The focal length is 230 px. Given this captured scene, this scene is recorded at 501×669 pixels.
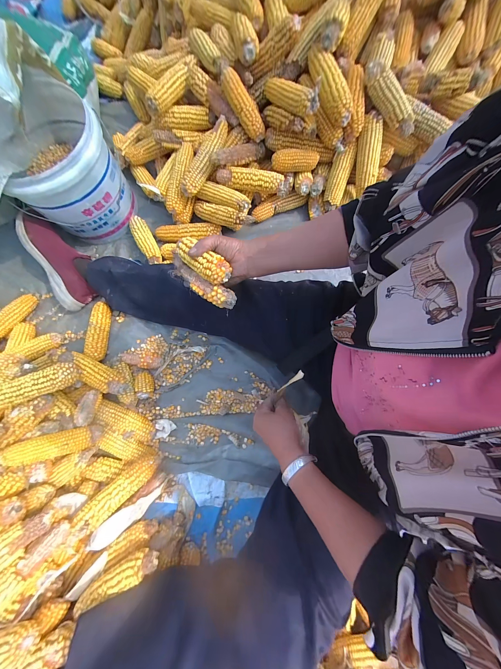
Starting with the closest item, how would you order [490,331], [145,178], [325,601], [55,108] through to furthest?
[490,331] → [325,601] → [55,108] → [145,178]

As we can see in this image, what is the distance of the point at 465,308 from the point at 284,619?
1.436ft

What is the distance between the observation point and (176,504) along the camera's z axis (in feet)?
1.732

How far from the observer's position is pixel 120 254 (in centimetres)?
67.5

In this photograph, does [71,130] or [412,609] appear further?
[71,130]

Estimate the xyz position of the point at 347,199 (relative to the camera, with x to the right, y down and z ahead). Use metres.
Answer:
(0.276, -0.383, 0.658)

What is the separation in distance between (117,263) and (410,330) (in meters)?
0.649

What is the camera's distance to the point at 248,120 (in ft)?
1.782

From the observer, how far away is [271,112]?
54.3 cm

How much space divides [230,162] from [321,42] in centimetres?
27.0

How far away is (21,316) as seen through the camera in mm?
603

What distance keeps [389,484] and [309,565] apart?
0.664ft

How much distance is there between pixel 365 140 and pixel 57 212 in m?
0.747

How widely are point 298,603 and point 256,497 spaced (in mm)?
235

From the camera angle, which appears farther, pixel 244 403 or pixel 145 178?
pixel 145 178

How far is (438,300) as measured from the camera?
21.9 cm

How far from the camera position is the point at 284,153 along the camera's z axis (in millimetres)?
573

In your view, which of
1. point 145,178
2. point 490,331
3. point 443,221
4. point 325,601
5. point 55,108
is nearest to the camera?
point 490,331

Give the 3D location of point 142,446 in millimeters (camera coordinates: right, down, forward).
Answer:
(-257, 267, 550)

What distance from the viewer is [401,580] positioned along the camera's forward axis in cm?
21.2

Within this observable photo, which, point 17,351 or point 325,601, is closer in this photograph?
point 325,601

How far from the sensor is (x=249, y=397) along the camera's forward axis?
593 millimetres

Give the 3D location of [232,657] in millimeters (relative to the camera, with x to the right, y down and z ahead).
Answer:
(-23, 409, 293)
